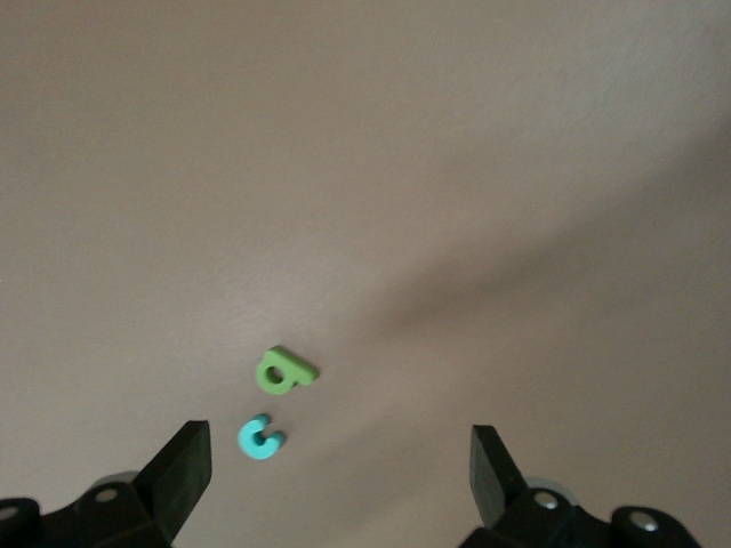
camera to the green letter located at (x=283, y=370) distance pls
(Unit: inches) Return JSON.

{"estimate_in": 10.3}

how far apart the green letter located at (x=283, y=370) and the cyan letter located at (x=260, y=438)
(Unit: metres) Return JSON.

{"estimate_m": 0.051}

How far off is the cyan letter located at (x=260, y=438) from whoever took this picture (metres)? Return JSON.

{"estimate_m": 0.276}

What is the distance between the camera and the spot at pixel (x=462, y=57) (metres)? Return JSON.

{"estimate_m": 0.239}

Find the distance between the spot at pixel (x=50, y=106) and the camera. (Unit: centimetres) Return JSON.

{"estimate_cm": 27.7}

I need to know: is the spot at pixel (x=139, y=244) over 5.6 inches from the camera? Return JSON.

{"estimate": true}

